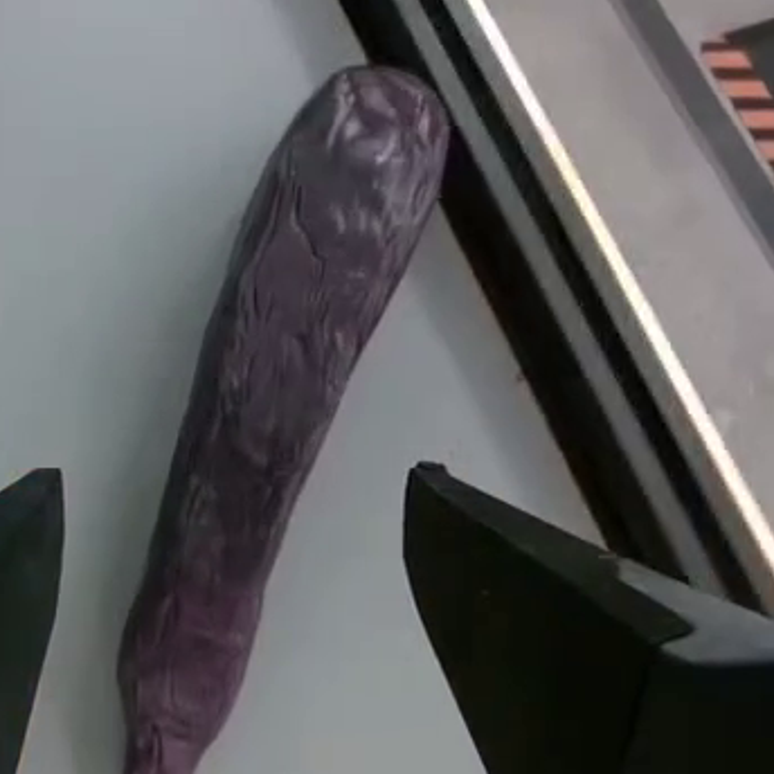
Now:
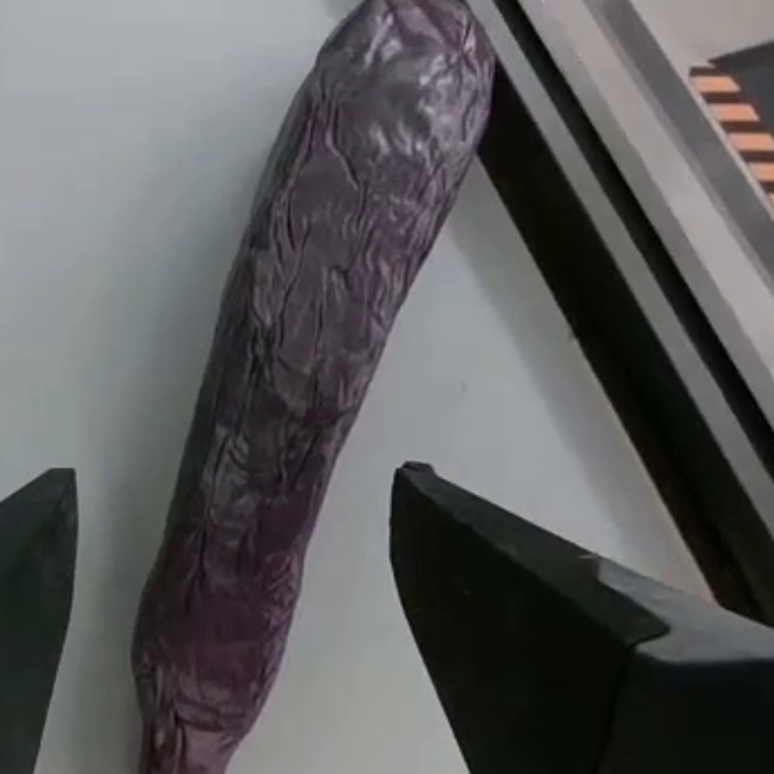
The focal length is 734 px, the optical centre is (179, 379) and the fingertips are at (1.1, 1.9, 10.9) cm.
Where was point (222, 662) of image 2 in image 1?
[193, 679]
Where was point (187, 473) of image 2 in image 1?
[166, 514]
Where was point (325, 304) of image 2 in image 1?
[286, 369]
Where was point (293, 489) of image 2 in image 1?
[255, 531]
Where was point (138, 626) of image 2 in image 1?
[122, 647]
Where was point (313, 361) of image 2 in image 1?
[275, 420]
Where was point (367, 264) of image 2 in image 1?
[324, 333]
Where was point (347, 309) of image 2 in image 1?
[305, 373]
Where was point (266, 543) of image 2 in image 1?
[232, 577]
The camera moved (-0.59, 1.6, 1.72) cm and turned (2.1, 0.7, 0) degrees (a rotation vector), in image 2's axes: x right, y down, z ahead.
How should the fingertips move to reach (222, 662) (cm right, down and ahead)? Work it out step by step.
Match in image 1: (193, 679)
Lens distortion: small
With the camera's turn undone = (193, 679) rotated by (-2.1, -0.7, 0) degrees = (184, 711)
Shift in y = 711 - 662 = 49 px
Pixels from centre = 711 - 379 = 332 px
Depth = (focal length * move down - pixels from centre * move ahead) / shift = (734 * 1.6 - 332 * 1.72) / 49 = (1174.4 - 571.04) / 49 = 603.36 / 49 = 12.3 cm
Right of the camera = (x - centre x) * depth / focal length = (222 - 179) * 12.3 / 734 = 0.7 cm
Down from the camera = (y - centre y) * depth / focal length = (662 - 379) * 12.3 / 734 = 4.7 cm
From the fingertips = (right, down, depth) - fingertips = (0.7, 4.7, 12.3) - (1.1, 1.9, 10.9) = (-0.4, 2.8, 1.4) cm
Would the fingertips close on that exact spot? no
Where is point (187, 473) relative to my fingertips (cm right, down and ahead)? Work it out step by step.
Match in image 1: (166, 514)
Lens distortion: small
With the camera's turn undone = (166, 514) rotated by (-2.1, -0.7, 0) degrees = (157, 542)
Shift in y = 542 - 473 = 69 px
Pixels from centre = 542 - 379 = 163 px
Depth = (focal length * move down - pixels from centre * move ahead) / shift = (734 * 1.6 - 163 * 1.72) / 69 = (1174.4 - 280.36) / 69 = 894.04 / 69 = 13.0 cm
Right of the camera = (x - centre x) * depth / focal length = (187 - 179) * 13.0 / 734 = 0.1 cm
Down from the camera = (y - centre y) * depth / focal length = (473 - 379) * 13.0 / 734 = 1.7 cm
From the fingertips = (right, down, depth) - fingertips = (0.1, 1.7, 13.0) - (1.1, 1.9, 10.9) = (-1.0, -0.2, 2.1) cm
Would the fingertips close on that exact spot? no
